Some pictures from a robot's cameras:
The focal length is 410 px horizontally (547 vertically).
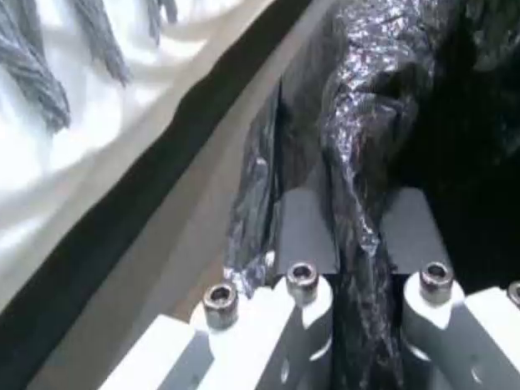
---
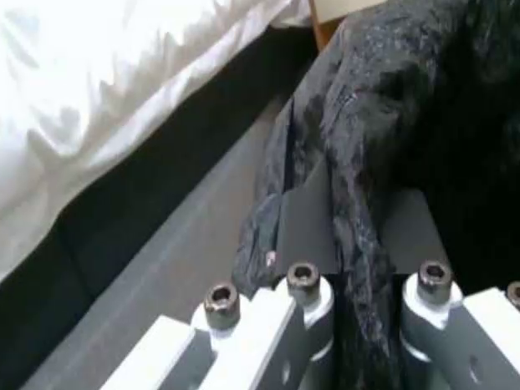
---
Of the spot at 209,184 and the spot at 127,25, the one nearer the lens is the spot at 127,25.
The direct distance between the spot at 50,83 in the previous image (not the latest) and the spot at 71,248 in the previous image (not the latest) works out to 5.6 inches.
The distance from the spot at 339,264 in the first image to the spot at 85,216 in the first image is 12.8 inches.
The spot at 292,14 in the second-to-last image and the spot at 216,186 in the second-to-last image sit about 9.9 inches from each other.
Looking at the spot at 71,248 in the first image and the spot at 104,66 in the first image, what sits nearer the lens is the spot at 104,66 in the first image.
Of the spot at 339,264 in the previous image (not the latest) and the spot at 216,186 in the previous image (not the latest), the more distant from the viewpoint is the spot at 216,186 in the previous image (not the latest).
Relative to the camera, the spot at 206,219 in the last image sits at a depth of 27.2 inches.
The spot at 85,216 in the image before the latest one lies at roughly 15.0 inches from the camera.
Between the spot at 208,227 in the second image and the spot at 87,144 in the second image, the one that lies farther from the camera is the spot at 208,227 in the second image.
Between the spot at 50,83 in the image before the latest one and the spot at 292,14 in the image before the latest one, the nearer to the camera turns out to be the spot at 50,83 in the image before the latest one.
